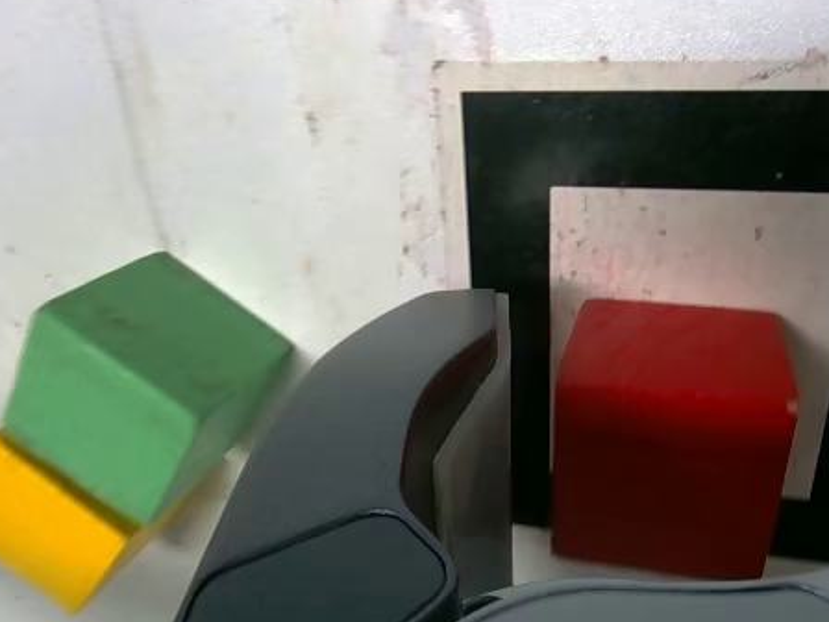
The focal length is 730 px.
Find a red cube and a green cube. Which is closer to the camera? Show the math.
Red cube: pixel (676, 397), depth ≈ 11.9 cm
Green cube: pixel (148, 371), depth ≈ 14.8 cm
Depths: 11.9 < 14.8
Answer: red cube
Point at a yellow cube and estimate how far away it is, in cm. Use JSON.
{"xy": [30, 517], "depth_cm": 17.2}
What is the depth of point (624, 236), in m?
0.148
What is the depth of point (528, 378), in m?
0.169
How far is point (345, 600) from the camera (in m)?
0.068
